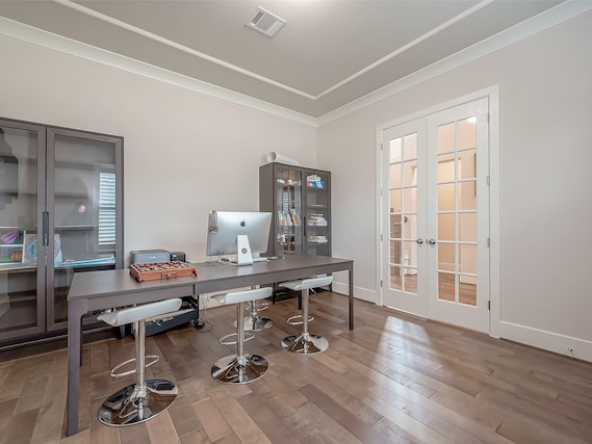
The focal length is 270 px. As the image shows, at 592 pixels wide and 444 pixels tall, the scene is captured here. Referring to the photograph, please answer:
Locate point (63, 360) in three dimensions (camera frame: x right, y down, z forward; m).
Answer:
(-1.92, 1.14, 2.18)

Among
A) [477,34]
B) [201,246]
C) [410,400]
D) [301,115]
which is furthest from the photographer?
[301,115]

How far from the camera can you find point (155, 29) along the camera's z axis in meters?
2.51

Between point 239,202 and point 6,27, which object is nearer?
point 6,27

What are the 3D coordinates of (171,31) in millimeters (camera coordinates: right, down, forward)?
(-1193, -1808, 2546)

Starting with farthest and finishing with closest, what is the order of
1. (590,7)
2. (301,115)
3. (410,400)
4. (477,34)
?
(301,115) → (477,34) → (590,7) → (410,400)

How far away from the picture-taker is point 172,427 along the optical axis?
1.49 meters

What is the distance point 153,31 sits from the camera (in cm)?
254

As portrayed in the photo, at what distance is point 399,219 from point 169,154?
299cm

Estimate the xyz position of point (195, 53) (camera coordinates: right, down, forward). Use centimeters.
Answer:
(-108, -179, 285)

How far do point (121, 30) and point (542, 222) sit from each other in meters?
4.21

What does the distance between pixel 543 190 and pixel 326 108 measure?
2.93 metres

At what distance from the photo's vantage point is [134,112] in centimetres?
302

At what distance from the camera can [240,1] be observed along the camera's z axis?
223cm

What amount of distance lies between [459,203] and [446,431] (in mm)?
2218

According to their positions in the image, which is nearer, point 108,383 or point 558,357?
point 108,383

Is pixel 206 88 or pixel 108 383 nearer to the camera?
pixel 108 383

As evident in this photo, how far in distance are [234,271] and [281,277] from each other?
392 millimetres

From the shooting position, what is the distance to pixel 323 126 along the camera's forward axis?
469 cm

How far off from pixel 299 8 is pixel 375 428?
3.06m

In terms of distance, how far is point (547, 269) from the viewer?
2496mm

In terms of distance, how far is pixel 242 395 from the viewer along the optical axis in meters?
1.79

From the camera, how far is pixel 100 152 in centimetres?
268
